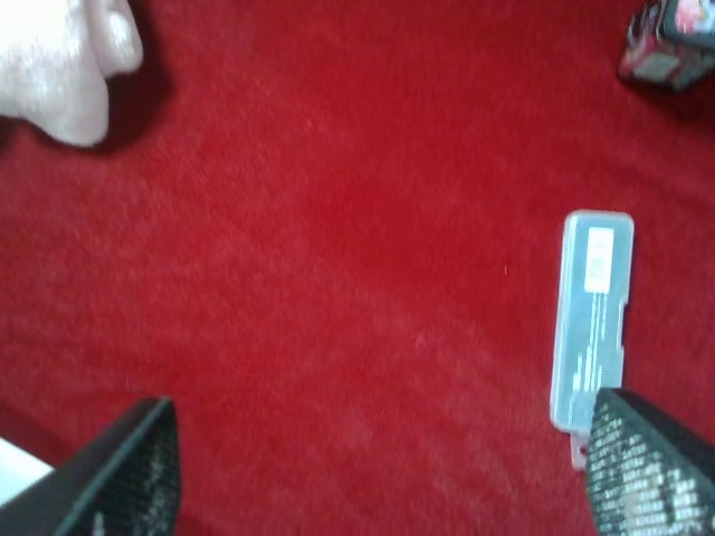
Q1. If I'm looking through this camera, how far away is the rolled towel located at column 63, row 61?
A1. 357 millimeters

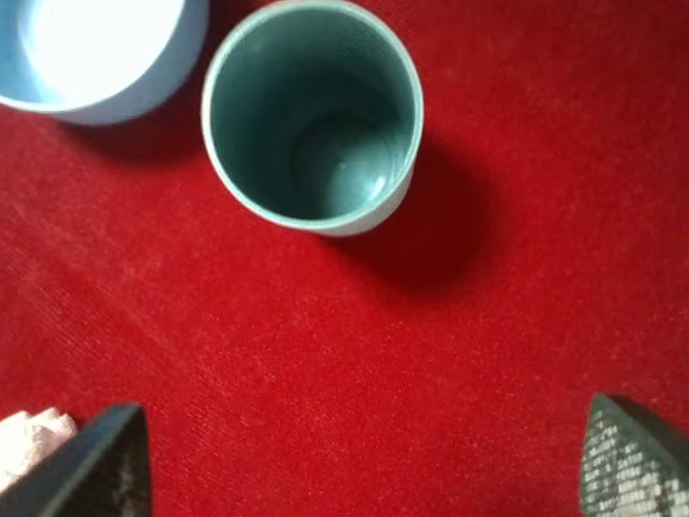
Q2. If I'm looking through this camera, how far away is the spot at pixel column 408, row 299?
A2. 325 millimeters

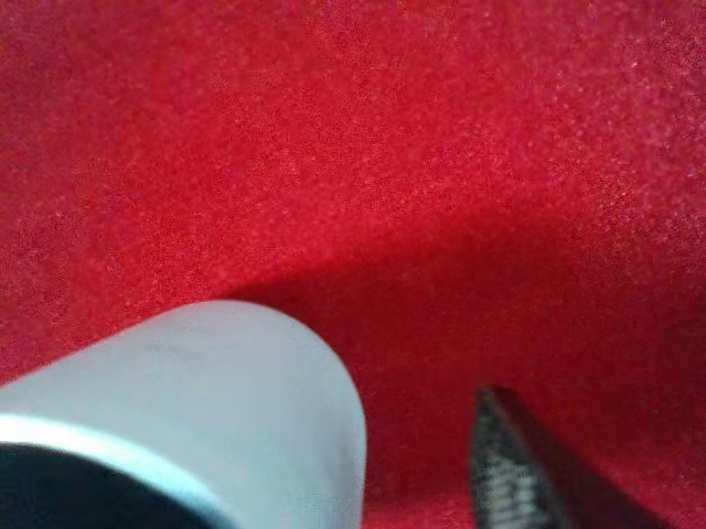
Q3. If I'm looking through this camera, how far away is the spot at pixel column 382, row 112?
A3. 166 millimeters

